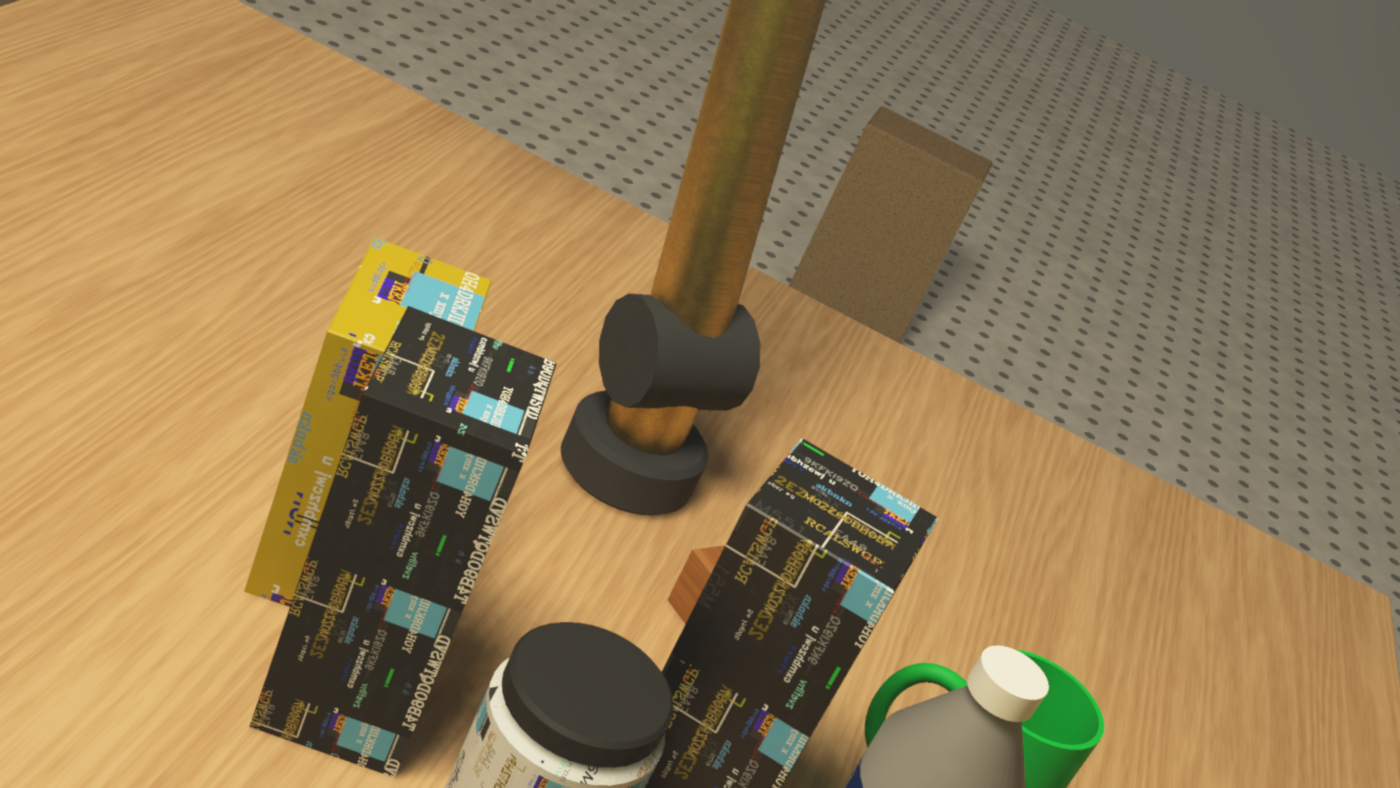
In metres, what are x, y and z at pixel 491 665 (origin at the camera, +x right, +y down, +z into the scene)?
(-0.105, 0.137, 0.849)

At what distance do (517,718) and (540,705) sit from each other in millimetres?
13

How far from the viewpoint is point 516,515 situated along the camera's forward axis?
0.958 meters

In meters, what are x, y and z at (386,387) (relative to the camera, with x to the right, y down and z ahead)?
(-0.125, -0.003, 0.670)

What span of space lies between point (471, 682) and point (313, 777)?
0.355ft

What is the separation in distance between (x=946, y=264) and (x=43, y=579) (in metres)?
2.484

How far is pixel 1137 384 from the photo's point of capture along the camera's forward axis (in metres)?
3.009

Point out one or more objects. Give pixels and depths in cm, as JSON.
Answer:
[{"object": "jar", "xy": [568, 714], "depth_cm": 68.2}]

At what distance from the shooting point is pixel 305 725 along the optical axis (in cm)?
75.2

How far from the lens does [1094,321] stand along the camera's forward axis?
3.170 metres

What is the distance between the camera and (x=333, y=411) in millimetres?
767

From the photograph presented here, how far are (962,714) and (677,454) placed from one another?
356mm

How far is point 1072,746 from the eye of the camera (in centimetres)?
79.4

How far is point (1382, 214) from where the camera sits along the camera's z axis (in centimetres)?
453.1

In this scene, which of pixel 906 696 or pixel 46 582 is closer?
pixel 46 582

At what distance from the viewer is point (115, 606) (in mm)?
785

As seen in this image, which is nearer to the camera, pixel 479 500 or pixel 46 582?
pixel 479 500

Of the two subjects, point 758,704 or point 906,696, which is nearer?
point 758,704
